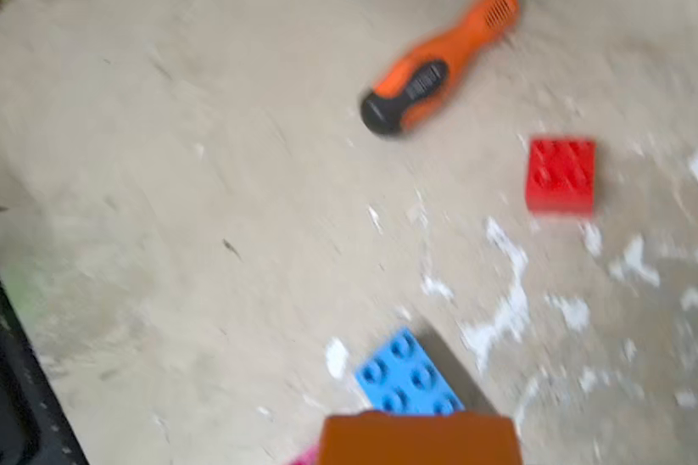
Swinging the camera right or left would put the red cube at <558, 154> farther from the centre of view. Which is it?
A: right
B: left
B

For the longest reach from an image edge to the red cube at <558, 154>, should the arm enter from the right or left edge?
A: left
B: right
A

